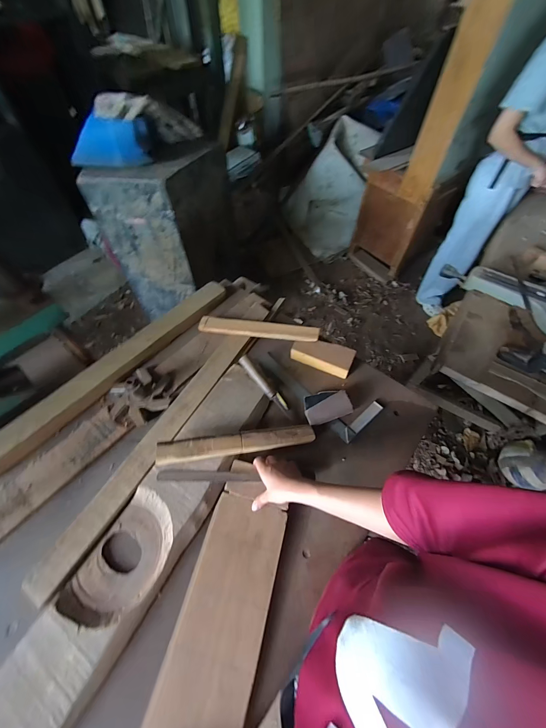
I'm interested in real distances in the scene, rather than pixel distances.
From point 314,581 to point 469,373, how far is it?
80.8 centimetres

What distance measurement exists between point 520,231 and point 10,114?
241.2 centimetres

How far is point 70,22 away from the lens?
1.537 metres

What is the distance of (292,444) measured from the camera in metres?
0.592

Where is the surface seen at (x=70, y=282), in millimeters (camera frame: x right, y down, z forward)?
(-1275, -511, 1816)

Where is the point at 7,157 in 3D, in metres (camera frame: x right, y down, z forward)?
(-1.343, -1.042, 1.460)

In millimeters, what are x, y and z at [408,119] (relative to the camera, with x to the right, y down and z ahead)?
(647, -1163, 1375)

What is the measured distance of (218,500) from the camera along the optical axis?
552 millimetres

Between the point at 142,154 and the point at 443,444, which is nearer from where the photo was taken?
the point at 142,154

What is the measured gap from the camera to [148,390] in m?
0.673

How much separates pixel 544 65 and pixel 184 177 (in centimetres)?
129.3

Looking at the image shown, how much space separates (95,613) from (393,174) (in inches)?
80.56

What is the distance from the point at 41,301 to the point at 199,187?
91.5 cm

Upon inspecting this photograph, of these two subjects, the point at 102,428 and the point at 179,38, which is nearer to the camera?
the point at 102,428

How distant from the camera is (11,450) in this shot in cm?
57.0

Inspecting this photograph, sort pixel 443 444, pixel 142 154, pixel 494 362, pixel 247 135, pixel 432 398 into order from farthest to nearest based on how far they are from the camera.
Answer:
pixel 247 135, pixel 432 398, pixel 443 444, pixel 142 154, pixel 494 362

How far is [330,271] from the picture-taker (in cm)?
209.8

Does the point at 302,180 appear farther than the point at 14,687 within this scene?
Yes

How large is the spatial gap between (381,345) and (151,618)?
1.593 metres

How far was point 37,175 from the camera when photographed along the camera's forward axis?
1.547 meters

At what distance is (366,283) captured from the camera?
204.1 cm

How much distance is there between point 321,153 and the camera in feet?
6.191

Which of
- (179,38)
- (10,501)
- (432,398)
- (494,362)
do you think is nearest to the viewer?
(10,501)
